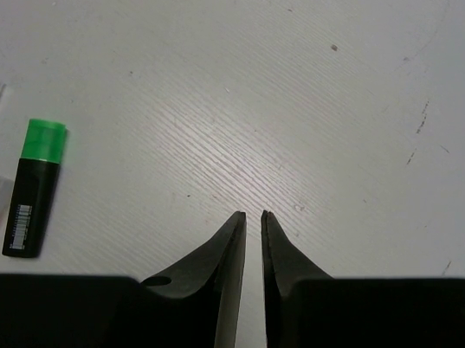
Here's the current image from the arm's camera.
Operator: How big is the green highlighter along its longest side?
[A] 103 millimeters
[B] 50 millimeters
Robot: A
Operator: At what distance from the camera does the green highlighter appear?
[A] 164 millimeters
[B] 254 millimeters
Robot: B
